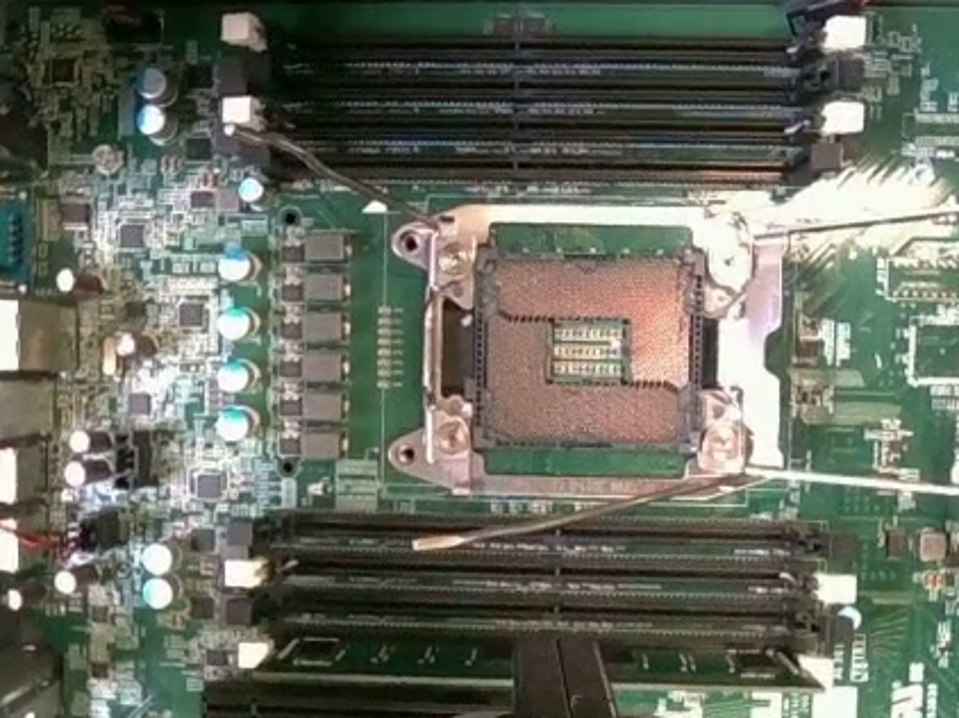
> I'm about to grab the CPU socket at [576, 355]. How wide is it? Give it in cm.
Approximately 8.6 cm.
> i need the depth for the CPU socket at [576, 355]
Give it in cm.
23.4 cm from the camera.
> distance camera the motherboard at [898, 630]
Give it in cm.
Maybe 23.4 cm.
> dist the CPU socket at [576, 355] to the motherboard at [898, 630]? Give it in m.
It comes to 0.112 m.
